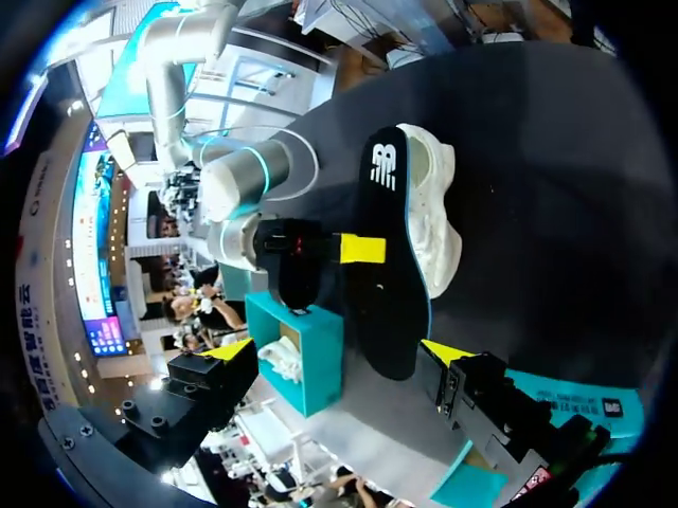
what is distance between the insole at (386, 274) and the spot at (373, 297)
27 mm
what is distance between the spot at (361, 388) and the spot at (182, 119)
862 mm
what is distance between the spot at (380, 155) and the spot at (379, 407)
588 mm
what is distance between the spot at (385, 366) and the spot at (435, 144)
328 mm
Distance of the insole at (386, 274) from the lens?
199 mm
